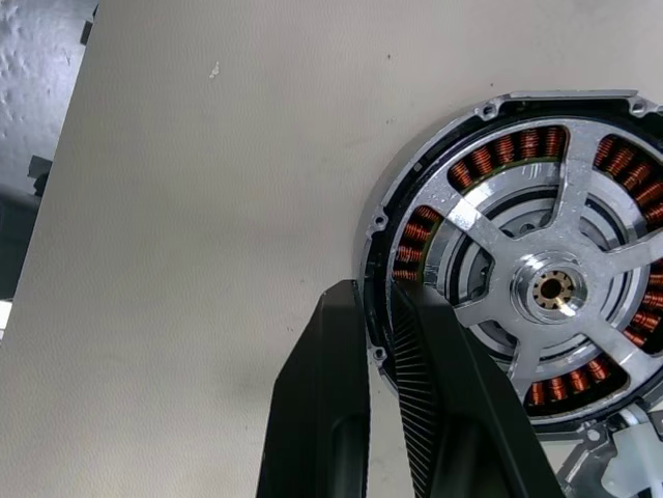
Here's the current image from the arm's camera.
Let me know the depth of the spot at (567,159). approx. 4 in
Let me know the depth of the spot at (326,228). approx. 5 in
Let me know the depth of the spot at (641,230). approx. 4 in
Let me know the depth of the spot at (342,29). approx. 5 in
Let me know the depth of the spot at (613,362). approx. 4 in
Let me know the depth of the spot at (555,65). approx. 5 in
